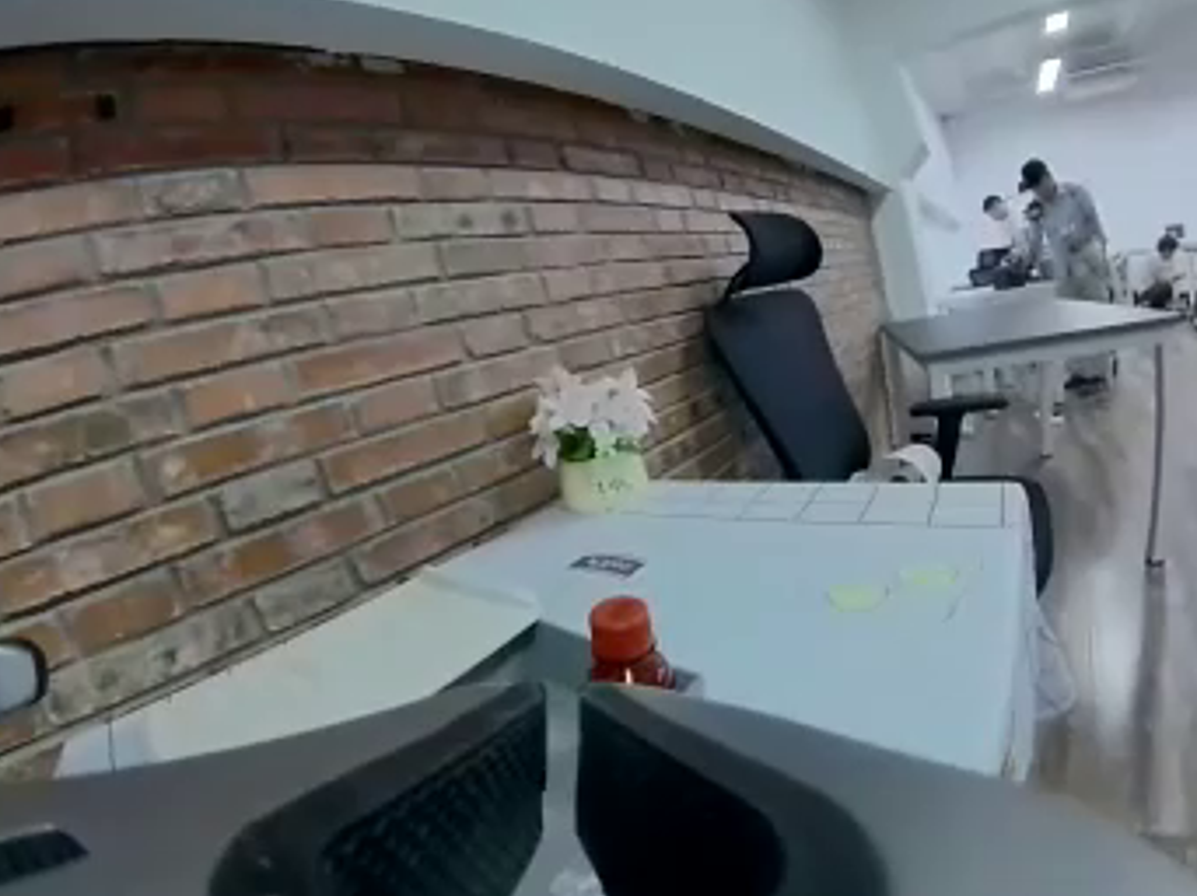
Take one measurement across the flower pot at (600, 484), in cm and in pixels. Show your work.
Real size ~ 12.3 cm
Edges: (561, 494), (646, 472)
Apparent size = sqrt((646 - 561)**2 + (494 - 472)**2) = 88 px
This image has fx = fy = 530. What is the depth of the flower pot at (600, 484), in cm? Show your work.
Distance = focal length * real size / apparent size = 530 * 12.3 / 88 = 74.1 cm
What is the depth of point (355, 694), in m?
0.282
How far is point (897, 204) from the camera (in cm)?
226.2
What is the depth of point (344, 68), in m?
0.620
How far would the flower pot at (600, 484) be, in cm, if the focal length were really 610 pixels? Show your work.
Distance = focal length * real size / apparent size = 610 * 12.3 / 88 = 85.3 cm
